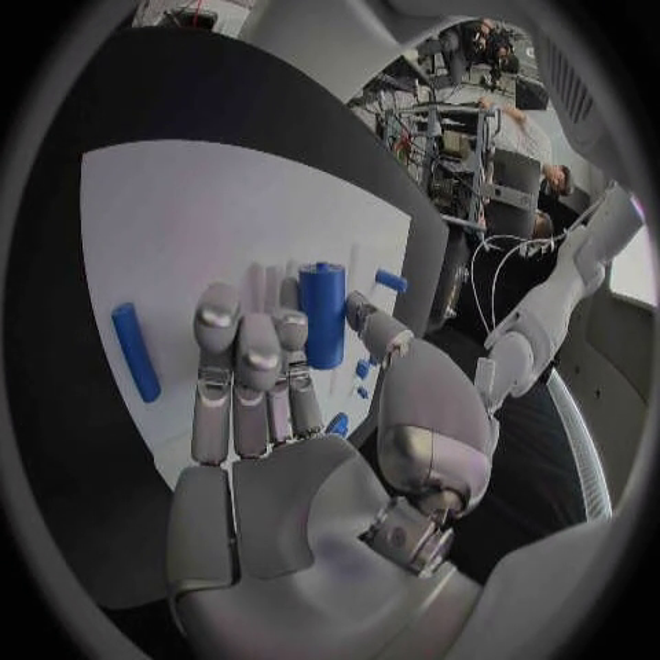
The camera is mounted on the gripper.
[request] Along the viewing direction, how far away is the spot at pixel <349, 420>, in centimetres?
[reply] 36.6 cm
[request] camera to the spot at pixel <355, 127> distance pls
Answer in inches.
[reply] 5.7 in
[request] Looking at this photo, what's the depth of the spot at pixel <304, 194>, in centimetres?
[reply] 13.4 cm
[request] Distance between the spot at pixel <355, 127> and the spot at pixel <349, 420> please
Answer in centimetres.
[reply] 38.8 cm
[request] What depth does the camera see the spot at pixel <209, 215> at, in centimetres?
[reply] 9.2 cm
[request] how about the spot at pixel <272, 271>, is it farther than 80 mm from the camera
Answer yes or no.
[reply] yes
